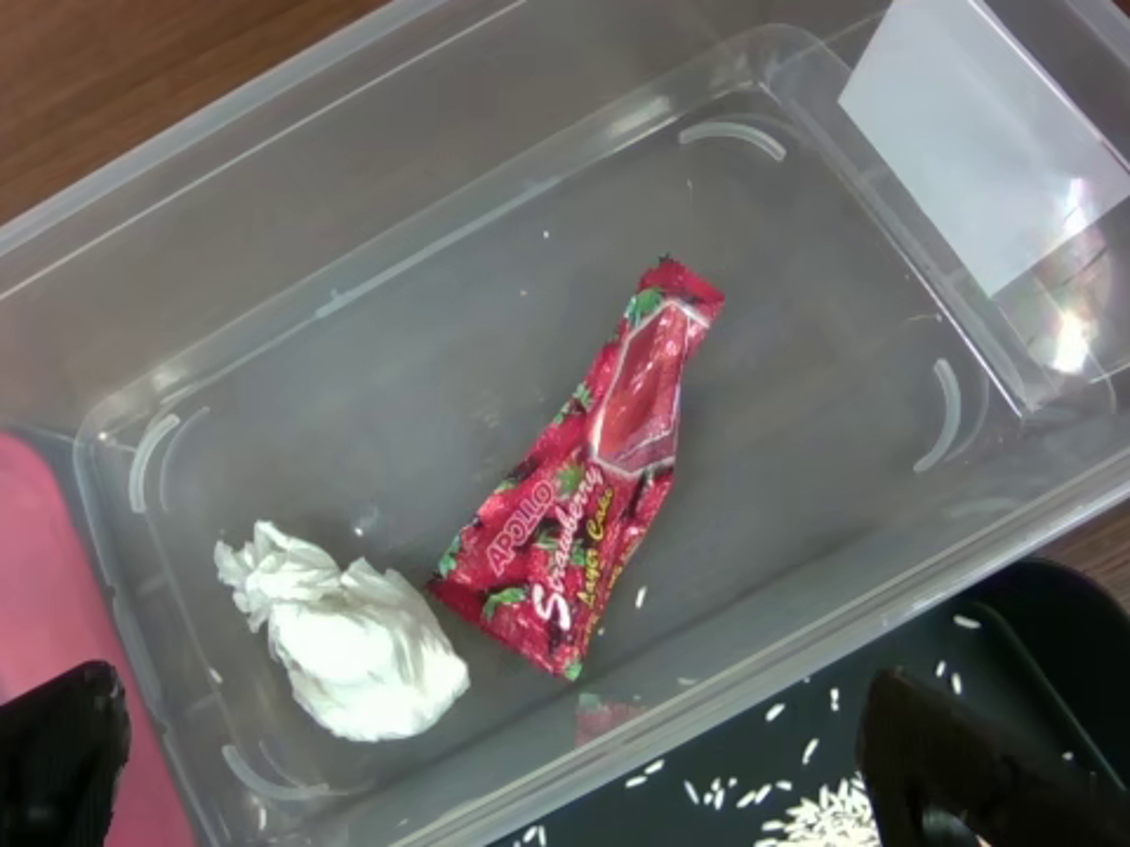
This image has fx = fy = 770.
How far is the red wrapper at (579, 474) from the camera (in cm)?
24.8
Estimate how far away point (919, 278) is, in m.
0.258
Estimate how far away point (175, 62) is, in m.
0.334
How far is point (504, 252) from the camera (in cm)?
28.2
